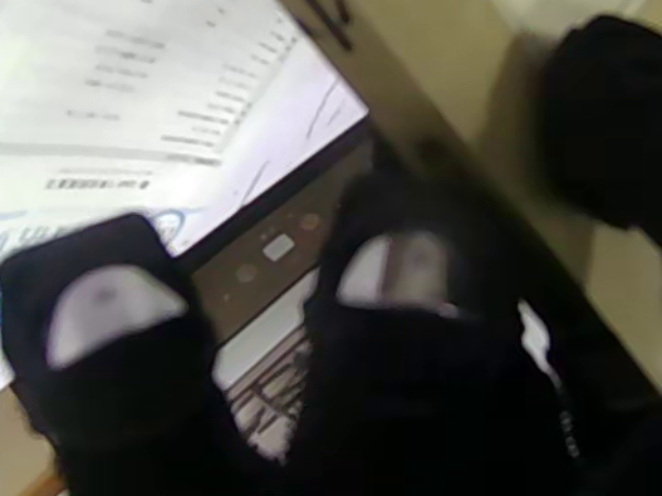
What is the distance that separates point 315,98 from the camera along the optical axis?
0.46m

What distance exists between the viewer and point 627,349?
0.11 m

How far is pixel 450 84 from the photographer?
10.0 centimetres

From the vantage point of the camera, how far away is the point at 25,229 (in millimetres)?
352

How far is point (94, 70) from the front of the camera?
0.31m

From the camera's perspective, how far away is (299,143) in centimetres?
47.5

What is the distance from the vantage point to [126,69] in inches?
12.85

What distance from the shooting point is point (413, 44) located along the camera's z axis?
98 mm
